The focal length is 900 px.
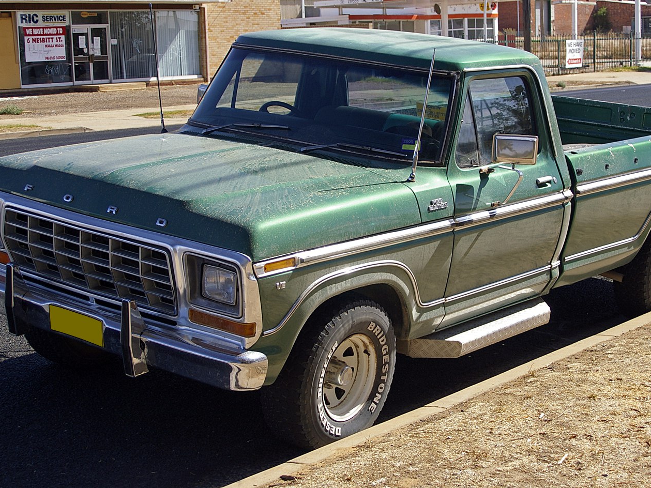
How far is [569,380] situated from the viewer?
499 centimetres

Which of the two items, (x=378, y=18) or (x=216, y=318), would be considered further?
(x=378, y=18)

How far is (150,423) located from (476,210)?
2.10 m

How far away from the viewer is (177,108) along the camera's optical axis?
25254 mm

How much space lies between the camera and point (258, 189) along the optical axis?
4.25 m

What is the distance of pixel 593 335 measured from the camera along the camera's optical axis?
21.0ft

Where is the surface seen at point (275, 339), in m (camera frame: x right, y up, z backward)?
(-0.22, -0.43, -4.00)

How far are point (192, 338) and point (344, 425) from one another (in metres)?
0.99

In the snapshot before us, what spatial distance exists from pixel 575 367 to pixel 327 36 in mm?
2516

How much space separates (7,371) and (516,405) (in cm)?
305

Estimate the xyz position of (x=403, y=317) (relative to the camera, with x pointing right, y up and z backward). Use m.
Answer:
(0.41, -0.39, -4.74)

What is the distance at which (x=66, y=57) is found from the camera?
3054cm

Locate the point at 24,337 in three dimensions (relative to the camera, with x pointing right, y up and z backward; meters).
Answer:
(-2.02, -0.63, -6.09)

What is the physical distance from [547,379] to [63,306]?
2.63 m

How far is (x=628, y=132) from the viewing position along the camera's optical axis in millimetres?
7450

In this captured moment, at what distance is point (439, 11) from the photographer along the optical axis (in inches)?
1390

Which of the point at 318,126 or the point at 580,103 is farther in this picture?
the point at 580,103

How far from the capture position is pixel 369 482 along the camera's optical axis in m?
3.77

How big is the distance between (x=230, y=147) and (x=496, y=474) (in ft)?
7.97

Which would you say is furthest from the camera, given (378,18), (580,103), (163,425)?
(378,18)

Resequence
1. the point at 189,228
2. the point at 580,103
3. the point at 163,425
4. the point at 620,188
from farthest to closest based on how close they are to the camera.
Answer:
the point at 580,103 → the point at 620,188 → the point at 163,425 → the point at 189,228

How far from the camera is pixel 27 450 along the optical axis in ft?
14.7

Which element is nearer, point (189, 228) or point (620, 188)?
point (189, 228)
